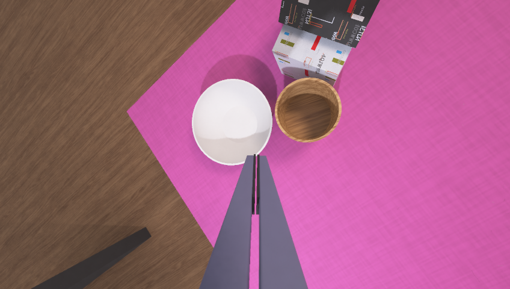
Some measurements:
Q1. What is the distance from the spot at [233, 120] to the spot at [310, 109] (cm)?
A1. Approx. 11.6 cm.

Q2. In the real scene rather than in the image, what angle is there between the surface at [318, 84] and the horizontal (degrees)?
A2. Approx. 89 deg.

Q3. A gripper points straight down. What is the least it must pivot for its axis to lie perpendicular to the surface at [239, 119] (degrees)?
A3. Approx. 0 deg.

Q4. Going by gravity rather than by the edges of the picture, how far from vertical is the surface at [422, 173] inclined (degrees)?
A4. Approx. 90 deg.

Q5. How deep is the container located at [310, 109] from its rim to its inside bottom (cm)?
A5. Approx. 6.5 cm.

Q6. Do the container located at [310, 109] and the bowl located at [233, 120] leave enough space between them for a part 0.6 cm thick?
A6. Yes.

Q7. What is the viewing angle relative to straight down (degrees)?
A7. Approx. 15 deg.

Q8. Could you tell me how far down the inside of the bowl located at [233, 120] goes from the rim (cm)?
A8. Approx. 3.8 cm.

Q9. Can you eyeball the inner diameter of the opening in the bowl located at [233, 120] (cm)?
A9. Approx. 11.3 cm.

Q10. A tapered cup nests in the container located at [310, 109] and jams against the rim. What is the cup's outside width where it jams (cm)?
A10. Approx. 6.5 cm.

